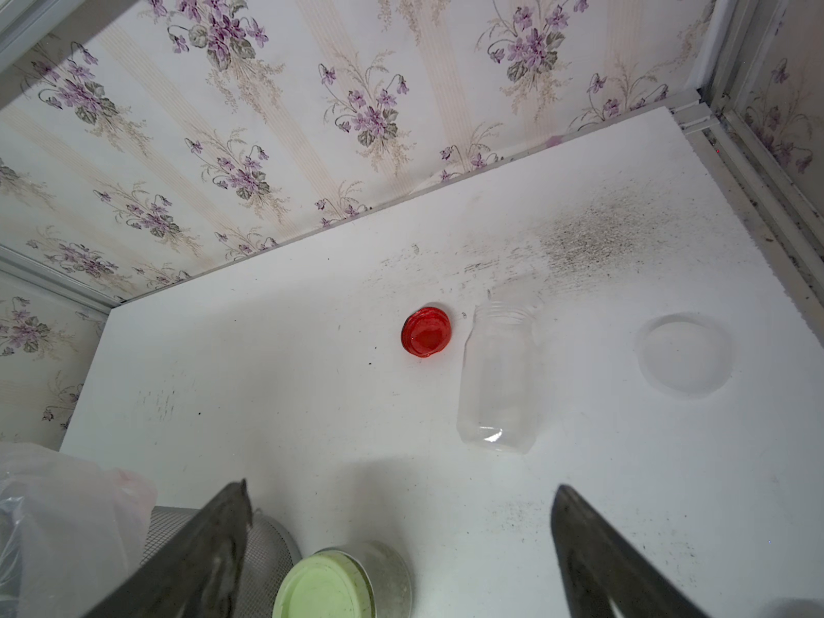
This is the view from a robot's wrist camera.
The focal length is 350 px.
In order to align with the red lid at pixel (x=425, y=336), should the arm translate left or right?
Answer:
right
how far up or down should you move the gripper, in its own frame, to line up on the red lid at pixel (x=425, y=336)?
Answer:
down: 13.9 cm
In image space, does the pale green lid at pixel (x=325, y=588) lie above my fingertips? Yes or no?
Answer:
no
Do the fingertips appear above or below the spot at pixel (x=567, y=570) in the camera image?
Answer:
above
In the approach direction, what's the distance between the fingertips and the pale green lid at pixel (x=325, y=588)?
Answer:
~8.6 cm
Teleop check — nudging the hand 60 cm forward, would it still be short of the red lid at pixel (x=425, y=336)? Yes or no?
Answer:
no
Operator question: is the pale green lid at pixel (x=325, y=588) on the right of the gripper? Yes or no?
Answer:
no
